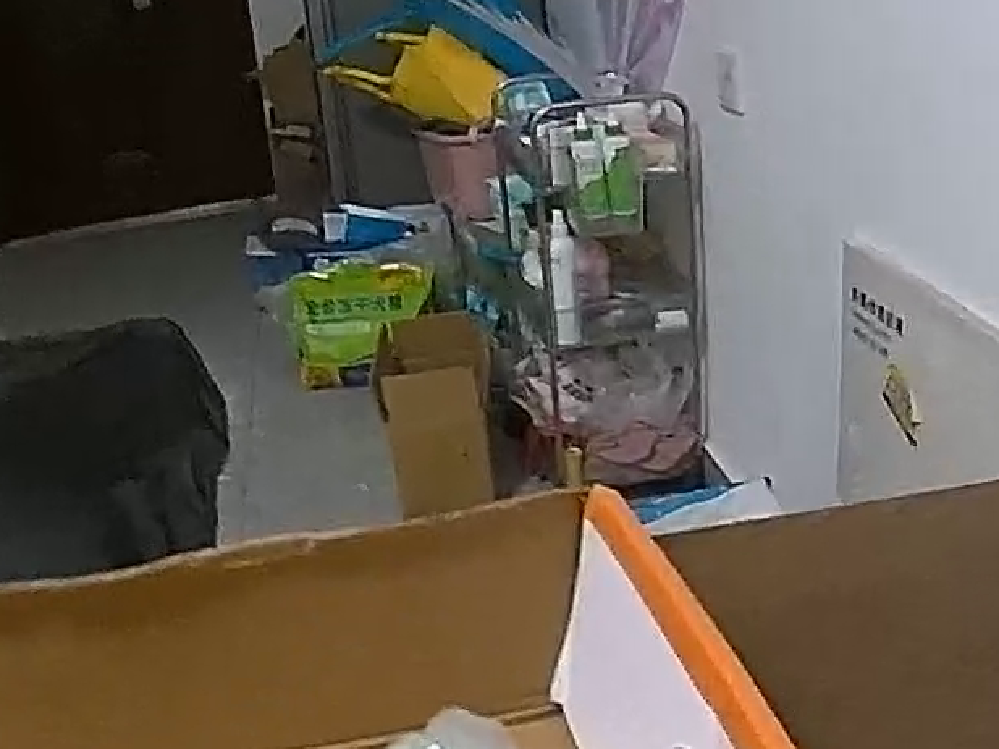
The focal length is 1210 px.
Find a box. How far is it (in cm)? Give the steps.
Position in the image: (434, 363)
Edge pixels: (384, 418), (487, 411)
Size in the image = √((487 - 384)² + (418 - 411)²) = 103 px
Physical size ≈ 17.1 cm
Depth = focal length · physical size / size in the image = 1210 · 17.1 / 103 = 200.9 cm
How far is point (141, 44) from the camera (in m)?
4.242
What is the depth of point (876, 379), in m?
1.234
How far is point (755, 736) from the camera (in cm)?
21.5
